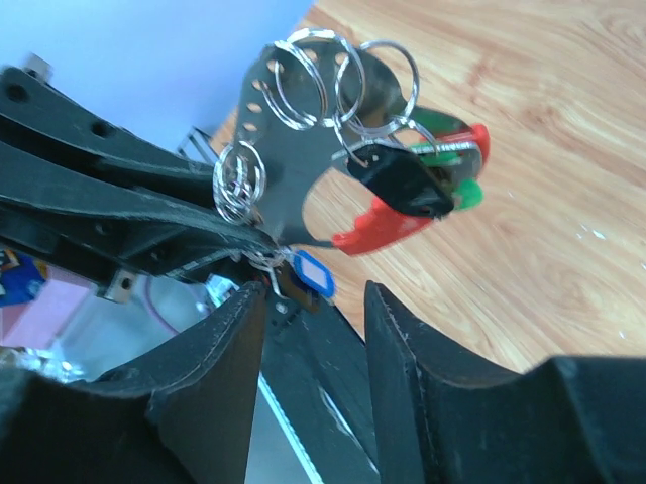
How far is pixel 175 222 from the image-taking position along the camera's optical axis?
17.1 cm

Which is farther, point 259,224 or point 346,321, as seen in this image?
point 346,321

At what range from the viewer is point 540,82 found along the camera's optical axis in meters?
0.411

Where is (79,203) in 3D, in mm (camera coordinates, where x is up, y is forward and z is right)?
(15, 165, -94)

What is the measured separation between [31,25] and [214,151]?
280mm

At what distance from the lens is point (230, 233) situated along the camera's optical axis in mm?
171

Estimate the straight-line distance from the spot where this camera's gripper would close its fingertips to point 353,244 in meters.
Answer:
0.063

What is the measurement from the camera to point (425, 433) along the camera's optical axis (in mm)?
60

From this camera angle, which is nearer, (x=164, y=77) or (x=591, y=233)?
(x=591, y=233)

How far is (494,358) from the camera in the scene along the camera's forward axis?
14.42 inches

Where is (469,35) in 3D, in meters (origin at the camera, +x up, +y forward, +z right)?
(0.225, 0.472, 0.160)

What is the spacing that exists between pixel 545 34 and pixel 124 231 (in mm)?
430

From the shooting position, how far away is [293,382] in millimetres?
468

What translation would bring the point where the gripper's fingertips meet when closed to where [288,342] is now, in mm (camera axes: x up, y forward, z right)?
(-96, 338, -30)

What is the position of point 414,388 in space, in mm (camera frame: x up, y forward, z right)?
(-22, 67, 14)

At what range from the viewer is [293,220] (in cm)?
17.7

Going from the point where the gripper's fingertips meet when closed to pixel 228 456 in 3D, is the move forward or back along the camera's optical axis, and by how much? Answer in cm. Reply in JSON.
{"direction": "back", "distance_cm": 6.4}

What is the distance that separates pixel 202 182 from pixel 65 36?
0.534m

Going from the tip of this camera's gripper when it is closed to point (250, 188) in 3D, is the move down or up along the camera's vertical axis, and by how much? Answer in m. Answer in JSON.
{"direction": "up", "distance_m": 0.036}

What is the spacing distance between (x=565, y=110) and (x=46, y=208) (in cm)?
41.0

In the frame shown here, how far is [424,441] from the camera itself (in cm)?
6.2

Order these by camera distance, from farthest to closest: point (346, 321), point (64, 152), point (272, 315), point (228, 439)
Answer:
point (272, 315) > point (346, 321) > point (64, 152) > point (228, 439)

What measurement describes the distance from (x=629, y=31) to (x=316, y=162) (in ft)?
1.300

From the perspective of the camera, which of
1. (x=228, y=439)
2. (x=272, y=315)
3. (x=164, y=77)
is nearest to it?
(x=228, y=439)

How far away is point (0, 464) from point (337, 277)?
0.450 m

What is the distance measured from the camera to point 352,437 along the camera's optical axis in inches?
16.23
